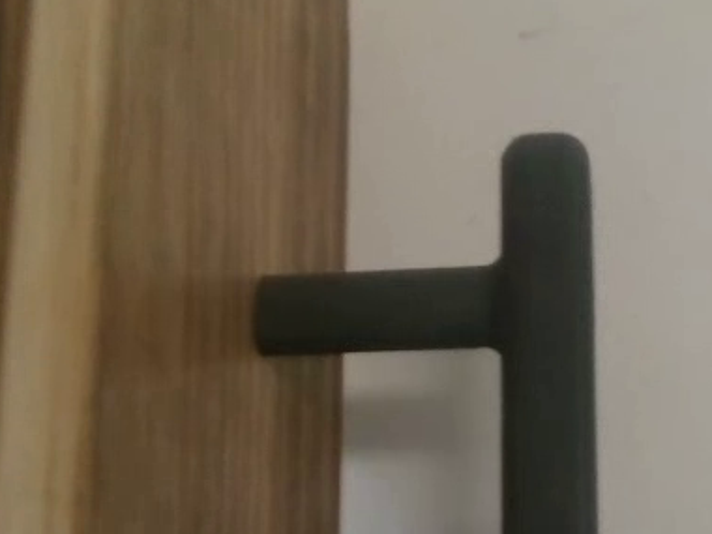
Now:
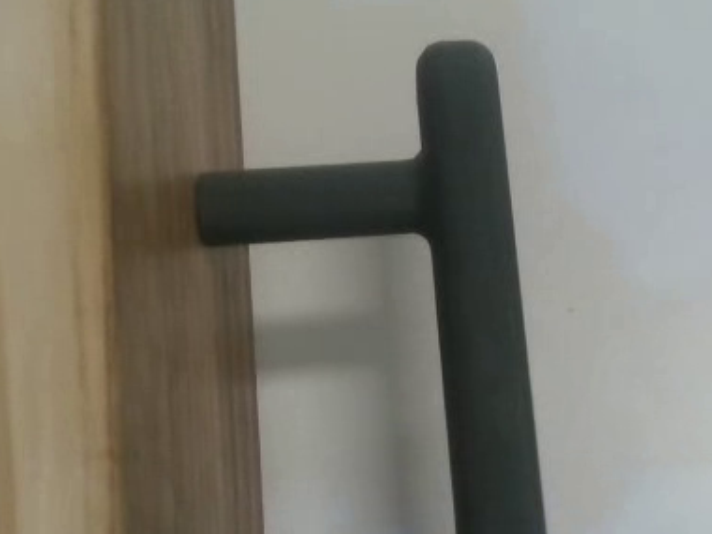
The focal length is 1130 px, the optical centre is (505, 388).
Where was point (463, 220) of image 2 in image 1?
moved
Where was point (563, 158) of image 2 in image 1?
out of view
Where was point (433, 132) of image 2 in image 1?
moved
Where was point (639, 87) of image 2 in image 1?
out of view
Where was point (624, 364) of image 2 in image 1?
out of view
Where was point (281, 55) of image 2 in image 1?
out of view
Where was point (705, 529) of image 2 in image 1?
out of view
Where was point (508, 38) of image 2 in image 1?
out of view
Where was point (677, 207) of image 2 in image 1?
out of view
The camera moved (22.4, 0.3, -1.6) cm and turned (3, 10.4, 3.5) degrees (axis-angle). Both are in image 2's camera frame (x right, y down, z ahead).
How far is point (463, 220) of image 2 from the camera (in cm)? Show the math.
In image 1: it moved, so can't triangulate
Depth by eye ≈ 18.4 cm
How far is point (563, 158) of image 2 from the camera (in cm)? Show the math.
In image 1: out of view, so can't triangulate
Depth by eye ≈ 28.1 cm
